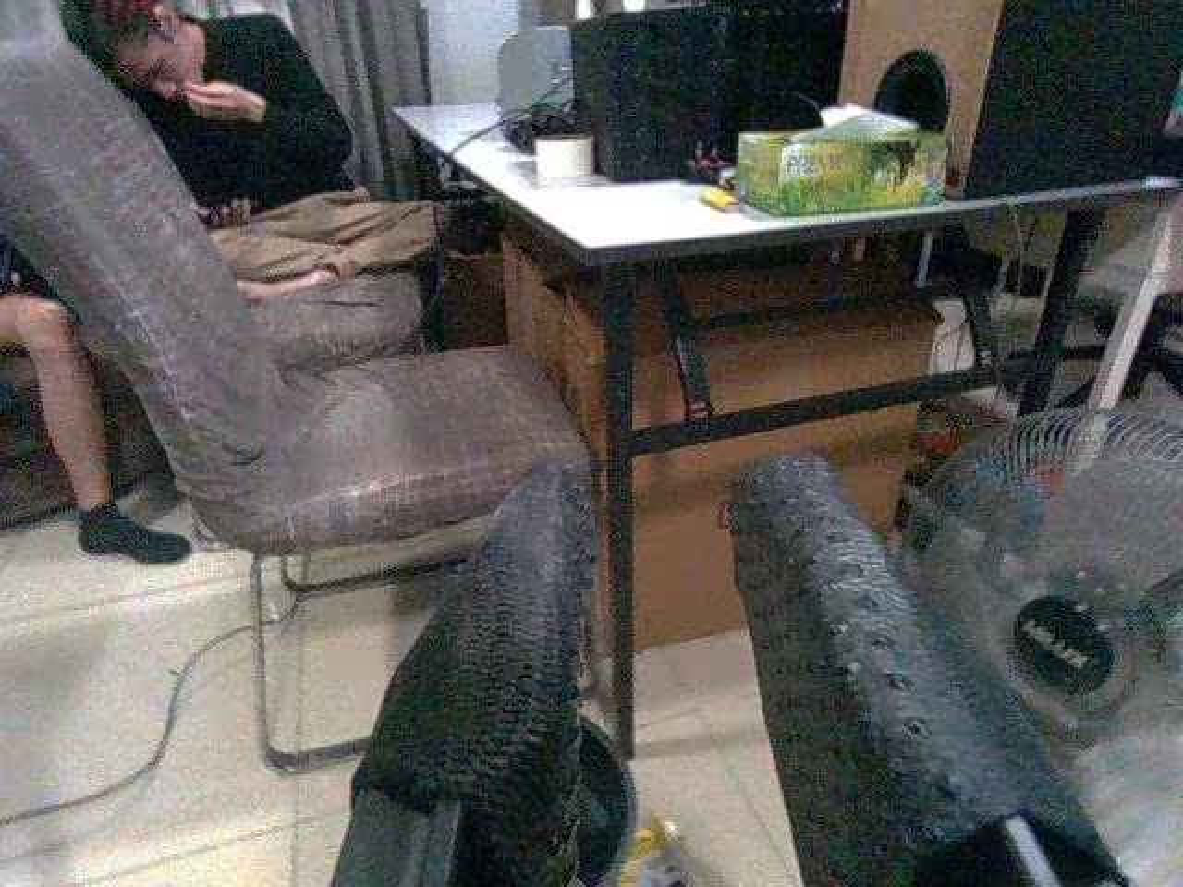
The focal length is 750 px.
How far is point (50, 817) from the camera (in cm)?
92.7
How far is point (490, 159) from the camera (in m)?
1.072
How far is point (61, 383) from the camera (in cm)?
127.6
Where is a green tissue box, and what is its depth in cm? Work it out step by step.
Pixel: (840, 163)
Edges: (737, 174), (947, 155)
Size in pixels = sqrt((947 - 737)^2 + (174 - 155)^2) = 211 px
True size: about 20.5 cm
Depth = focal length * true size / size in pixels = 750 * 20.5 / 211 = 72.9 cm
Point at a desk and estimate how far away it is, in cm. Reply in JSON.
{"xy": [742, 211], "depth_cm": 75.8}
